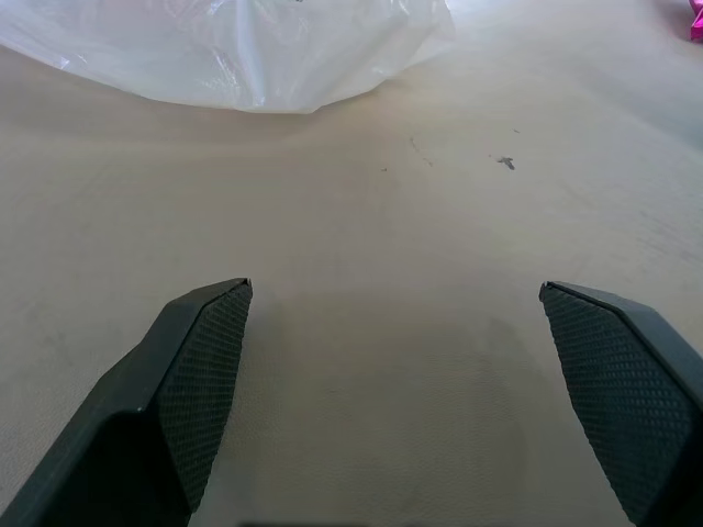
Could you check which is nearer to the camera, the spot at (526,175) or the spot at (108,215)?
I'd say the spot at (108,215).
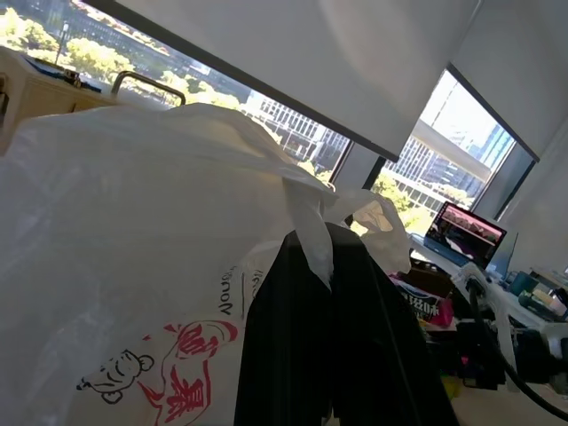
Could you check which is nearer to the camera, the spot at (241,279) or the spot at (318,101)?
I'd say the spot at (241,279).
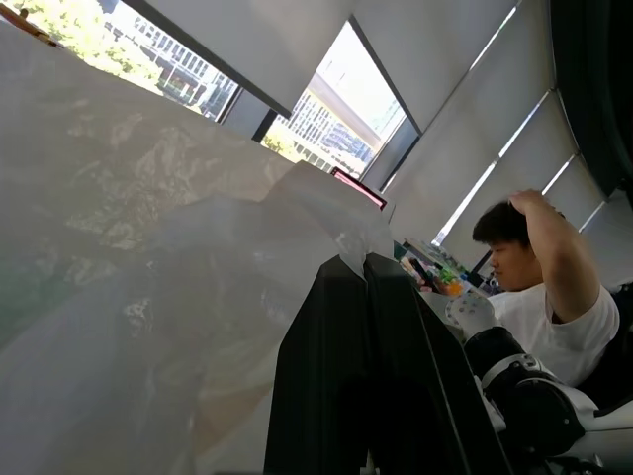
Could you check which is nearer to the camera, the spot at (483,348) or the spot at (596,326)?
I'd say the spot at (483,348).
